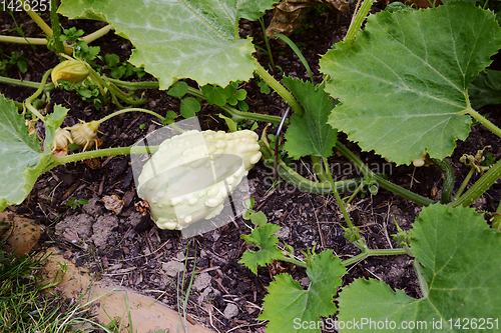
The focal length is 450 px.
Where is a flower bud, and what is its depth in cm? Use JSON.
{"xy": [70, 71], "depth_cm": 59.1}
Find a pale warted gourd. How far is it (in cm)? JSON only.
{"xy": [195, 175], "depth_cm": 57.6}
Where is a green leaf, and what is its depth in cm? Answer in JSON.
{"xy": [302, 301], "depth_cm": 49.6}
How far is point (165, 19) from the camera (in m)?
0.530
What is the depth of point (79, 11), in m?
0.544
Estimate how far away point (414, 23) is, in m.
0.501
